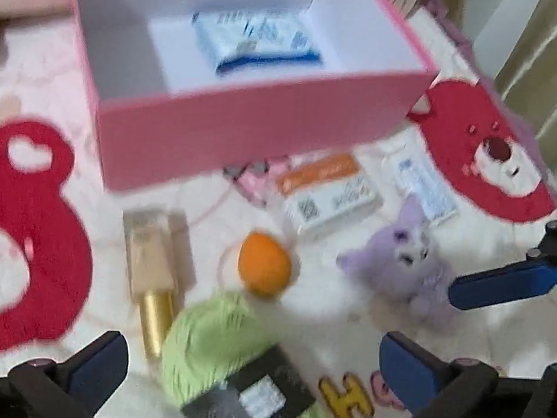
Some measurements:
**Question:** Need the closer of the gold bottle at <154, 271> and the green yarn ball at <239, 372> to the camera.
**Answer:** the green yarn ball

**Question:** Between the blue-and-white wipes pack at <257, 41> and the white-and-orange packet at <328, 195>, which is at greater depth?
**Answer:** the blue-and-white wipes pack

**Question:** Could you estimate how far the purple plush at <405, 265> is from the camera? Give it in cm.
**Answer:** about 33.7 centimeters

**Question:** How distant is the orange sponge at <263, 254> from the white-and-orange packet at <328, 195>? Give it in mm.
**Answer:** about 78 millimeters

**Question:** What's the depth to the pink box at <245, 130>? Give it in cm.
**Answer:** about 31.8 centimeters

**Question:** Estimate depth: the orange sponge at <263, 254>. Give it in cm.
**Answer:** about 31.9 centimeters

